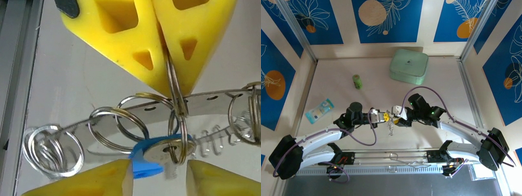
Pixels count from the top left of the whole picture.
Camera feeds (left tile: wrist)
measured depth of the spot at (65,184): 0.075 m
measured depth of the spot at (179,187): 0.227 m
measured depth of the spot at (180,194): 0.225 m
